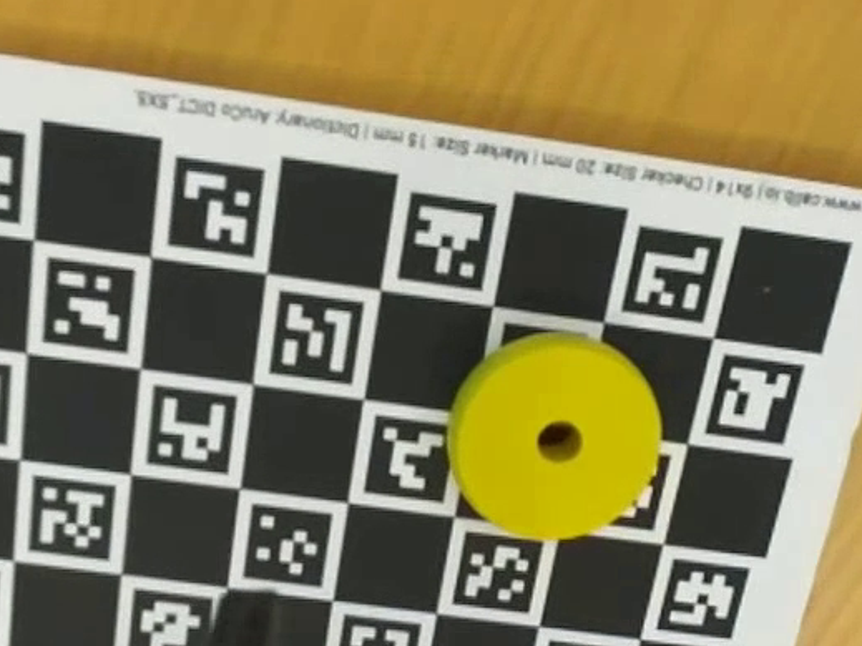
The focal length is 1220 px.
- Looking at the yellow circle, how wide is it? (Unit: centimetres) Answer in JSON.
- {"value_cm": 3.6}
- From this vantage point, how far off is the yellow circle? (Unit: centimetres) Answer in JSON.
- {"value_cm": 20.8}
